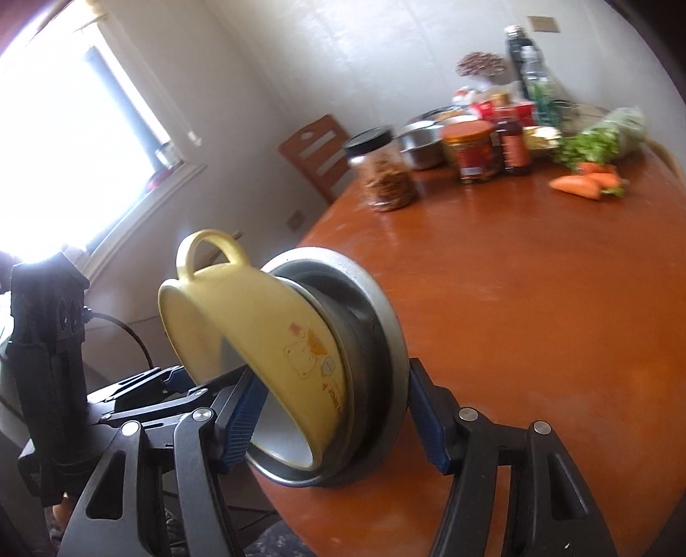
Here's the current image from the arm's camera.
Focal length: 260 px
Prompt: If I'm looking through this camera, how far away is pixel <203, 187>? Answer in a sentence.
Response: The camera sees pixel <203, 187> at a depth of 94.5 cm.

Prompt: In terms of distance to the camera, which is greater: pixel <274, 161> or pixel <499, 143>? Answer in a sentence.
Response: Looking at pixel <274, 161> and pixel <499, 143>, the one further back is pixel <274, 161>.

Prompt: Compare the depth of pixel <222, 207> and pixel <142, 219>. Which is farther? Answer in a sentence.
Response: Of pixel <222, 207> and pixel <142, 219>, the one sitting further away is pixel <222, 207>.

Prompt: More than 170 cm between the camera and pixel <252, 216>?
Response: Nope

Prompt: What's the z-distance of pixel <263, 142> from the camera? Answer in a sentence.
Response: The photo places pixel <263, 142> at a depth of 114.9 cm.

